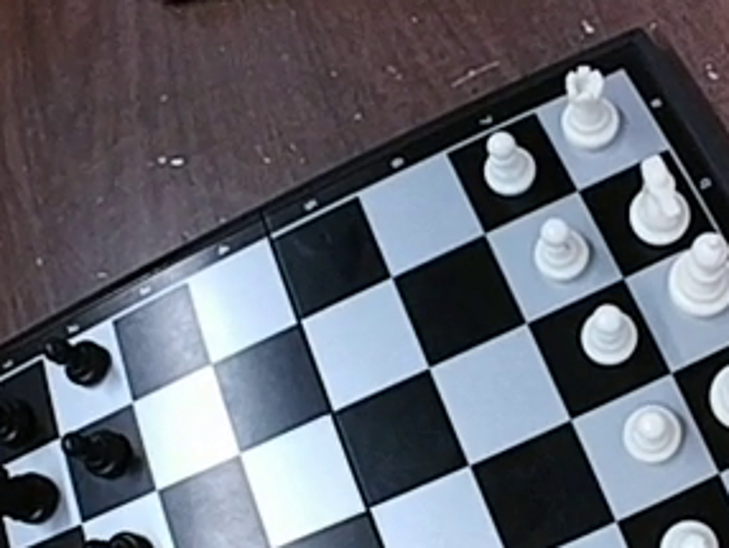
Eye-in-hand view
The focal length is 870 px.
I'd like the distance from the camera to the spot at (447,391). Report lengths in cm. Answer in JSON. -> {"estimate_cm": 24.9}
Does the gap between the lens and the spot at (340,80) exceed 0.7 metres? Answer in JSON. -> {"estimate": false}
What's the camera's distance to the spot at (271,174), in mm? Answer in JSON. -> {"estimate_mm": 312}
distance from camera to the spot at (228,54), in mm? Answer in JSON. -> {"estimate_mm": 338}
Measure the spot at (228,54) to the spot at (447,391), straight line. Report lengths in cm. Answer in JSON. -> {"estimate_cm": 17.0}
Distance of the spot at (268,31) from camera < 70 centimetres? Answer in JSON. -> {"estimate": true}
